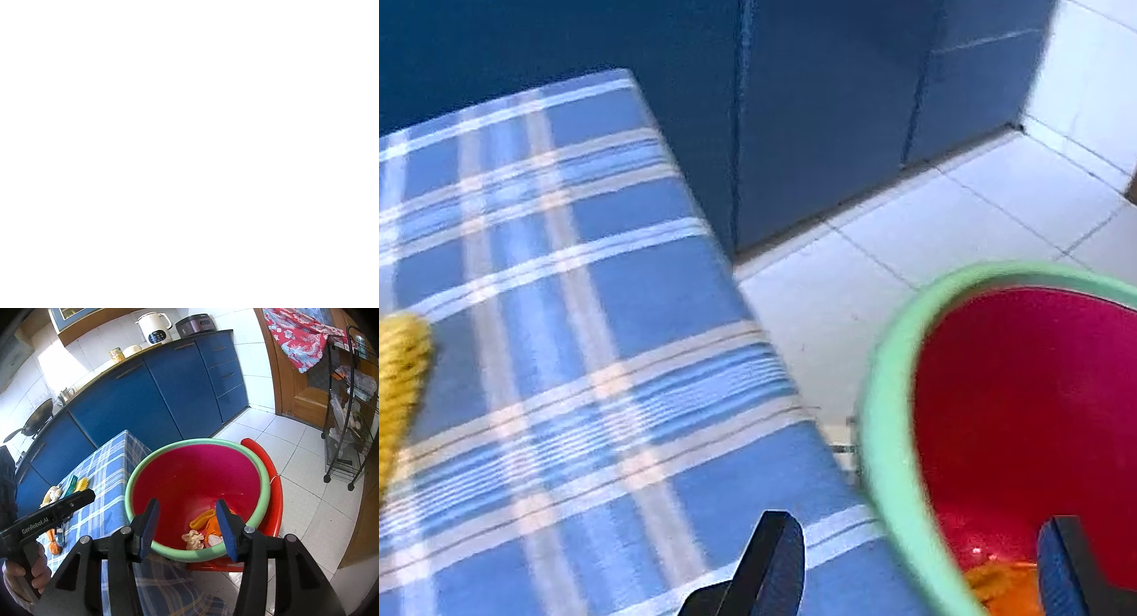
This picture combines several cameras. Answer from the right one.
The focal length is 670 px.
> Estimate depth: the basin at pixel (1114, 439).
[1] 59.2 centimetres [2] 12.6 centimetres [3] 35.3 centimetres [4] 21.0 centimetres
3
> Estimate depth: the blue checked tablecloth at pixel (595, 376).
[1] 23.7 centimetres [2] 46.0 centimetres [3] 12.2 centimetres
1
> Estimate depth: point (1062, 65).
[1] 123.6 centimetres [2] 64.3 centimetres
1
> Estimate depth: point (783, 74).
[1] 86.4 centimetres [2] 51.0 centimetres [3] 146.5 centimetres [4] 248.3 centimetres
1
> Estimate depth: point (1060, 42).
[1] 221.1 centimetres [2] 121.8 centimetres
2
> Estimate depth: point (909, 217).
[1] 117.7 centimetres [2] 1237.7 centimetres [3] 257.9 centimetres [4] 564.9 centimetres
1
